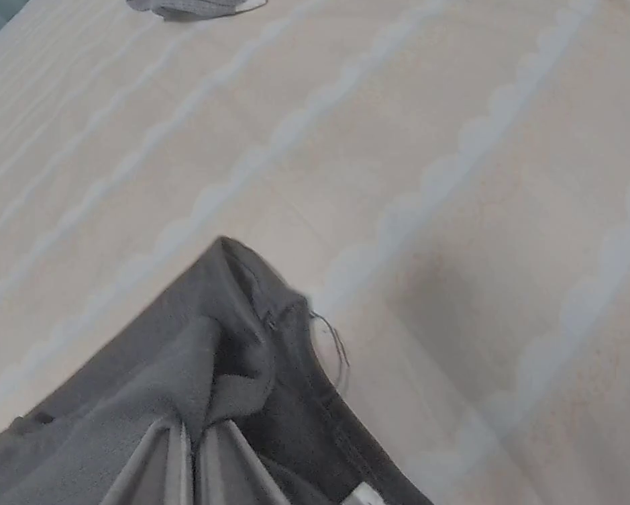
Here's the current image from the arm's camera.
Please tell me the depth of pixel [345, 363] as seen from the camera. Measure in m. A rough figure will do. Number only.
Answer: 0.13
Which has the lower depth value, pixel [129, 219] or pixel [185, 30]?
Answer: pixel [129, 219]
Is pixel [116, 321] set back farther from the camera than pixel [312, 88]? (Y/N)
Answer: N
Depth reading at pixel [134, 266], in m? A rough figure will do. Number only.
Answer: 0.17
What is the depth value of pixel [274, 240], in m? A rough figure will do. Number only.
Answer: 0.16
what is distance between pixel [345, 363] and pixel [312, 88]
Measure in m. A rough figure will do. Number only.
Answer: 0.14
